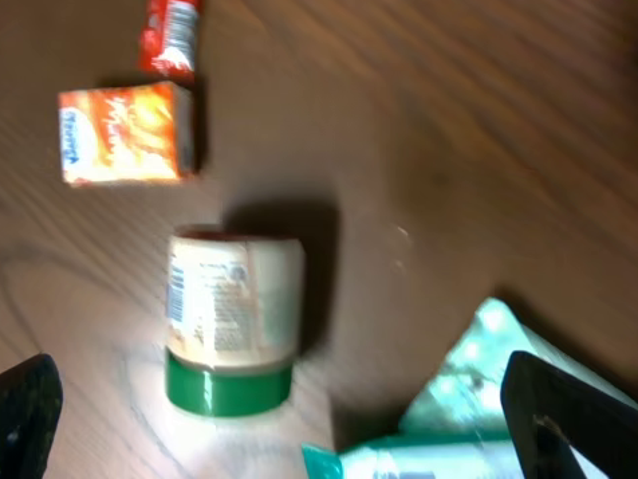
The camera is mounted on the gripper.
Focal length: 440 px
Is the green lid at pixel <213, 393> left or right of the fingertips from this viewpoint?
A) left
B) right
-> A)
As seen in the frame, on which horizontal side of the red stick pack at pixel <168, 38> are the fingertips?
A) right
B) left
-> A)
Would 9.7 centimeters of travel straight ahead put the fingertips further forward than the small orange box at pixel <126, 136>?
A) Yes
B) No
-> B)
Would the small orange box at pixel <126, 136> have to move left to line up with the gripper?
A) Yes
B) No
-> B)
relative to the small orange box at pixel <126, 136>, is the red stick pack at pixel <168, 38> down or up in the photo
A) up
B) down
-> A)
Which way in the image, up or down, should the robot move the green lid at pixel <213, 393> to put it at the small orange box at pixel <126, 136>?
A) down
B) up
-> B)
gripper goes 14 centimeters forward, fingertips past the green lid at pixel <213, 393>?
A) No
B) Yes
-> B)
